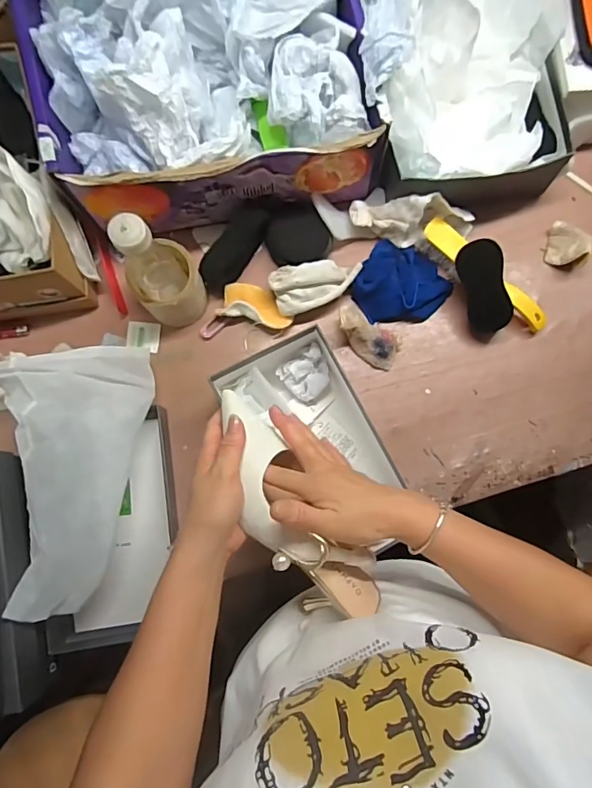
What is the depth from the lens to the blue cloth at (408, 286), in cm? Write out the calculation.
Edges: (351, 285), (453, 284)
Physical span parallel to the image plane: about 15.1 cm
Span in the image = sqrt((453 - 351)^2 + (285 - 284)^2) = 102 px
Focal length: about 470 px
Depth = focal length * physical span / span in the image = 470 * 15.1 / 102 = 69.6 cm
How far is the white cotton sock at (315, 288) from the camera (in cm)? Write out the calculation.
Edges: (275, 297), (361, 263)
Physical span parallel to the image plane: about 13.1 cm
Span in the image = sqrt((361 - 275)^2 + (297 - 263)^2) = 92 px
Depth = focal length * physical span / span in the image = 470 * 13.1 / 92 = 66.9 cm
